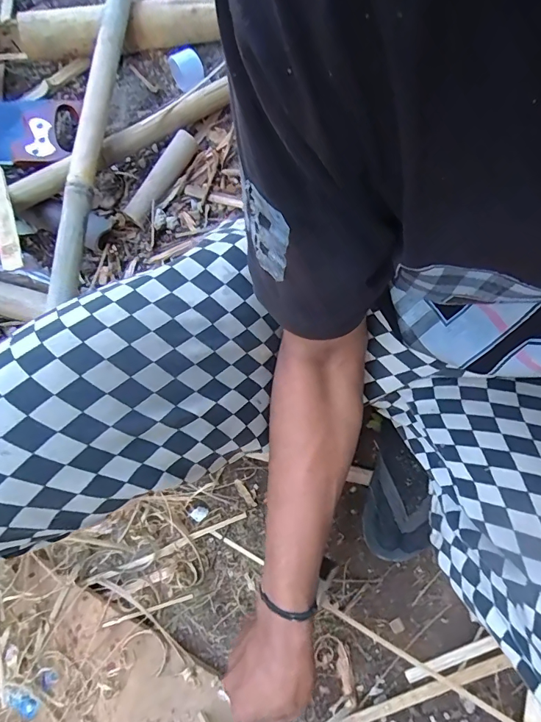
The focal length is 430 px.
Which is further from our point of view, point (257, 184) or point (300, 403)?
point (300, 403)

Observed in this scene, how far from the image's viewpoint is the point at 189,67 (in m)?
0.790

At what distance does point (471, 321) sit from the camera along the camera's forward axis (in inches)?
13.24

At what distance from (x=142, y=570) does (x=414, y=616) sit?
37.0 centimetres

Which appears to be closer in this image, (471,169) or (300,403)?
(471,169)

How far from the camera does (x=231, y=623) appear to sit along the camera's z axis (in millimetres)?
565

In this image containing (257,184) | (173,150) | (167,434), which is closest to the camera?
(257,184)

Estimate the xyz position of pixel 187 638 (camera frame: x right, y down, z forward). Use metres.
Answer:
(-0.109, 0.365, 0.560)

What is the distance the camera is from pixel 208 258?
0.364 m

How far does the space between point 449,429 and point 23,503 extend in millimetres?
354

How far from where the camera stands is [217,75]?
0.787m

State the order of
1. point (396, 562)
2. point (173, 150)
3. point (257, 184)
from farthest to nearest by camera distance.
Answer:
1. point (173, 150)
2. point (396, 562)
3. point (257, 184)

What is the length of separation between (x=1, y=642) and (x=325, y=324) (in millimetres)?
582

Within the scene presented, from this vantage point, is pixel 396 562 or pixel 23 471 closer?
pixel 23 471

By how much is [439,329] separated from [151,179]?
1.929ft

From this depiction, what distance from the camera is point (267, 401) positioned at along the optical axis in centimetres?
39.2

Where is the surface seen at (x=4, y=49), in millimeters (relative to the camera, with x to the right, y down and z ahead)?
(-477, -557, 761)

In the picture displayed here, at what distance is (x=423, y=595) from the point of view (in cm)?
57.4

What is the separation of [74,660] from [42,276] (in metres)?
0.566

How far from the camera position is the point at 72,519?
30.5cm

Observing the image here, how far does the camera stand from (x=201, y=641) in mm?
559

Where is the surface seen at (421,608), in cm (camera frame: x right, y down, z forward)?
(20.2, 33.1, 56.9)

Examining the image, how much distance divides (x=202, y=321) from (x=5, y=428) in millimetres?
154
